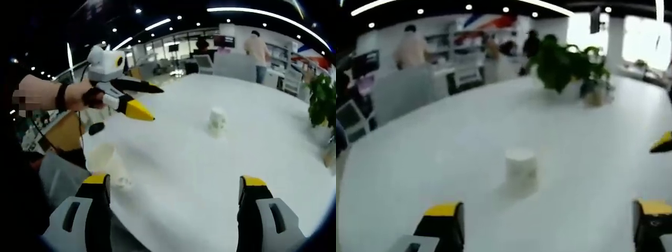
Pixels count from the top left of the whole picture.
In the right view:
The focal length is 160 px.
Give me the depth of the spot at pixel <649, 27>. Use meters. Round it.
roughly 2.48 m
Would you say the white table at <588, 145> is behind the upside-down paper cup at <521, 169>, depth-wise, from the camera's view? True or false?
true
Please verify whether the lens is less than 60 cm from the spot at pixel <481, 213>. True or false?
true
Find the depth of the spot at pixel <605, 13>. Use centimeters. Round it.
roughly 343 cm
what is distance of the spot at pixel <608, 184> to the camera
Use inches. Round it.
roughly 10 in
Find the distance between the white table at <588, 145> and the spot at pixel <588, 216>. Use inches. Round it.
roughly 9 in
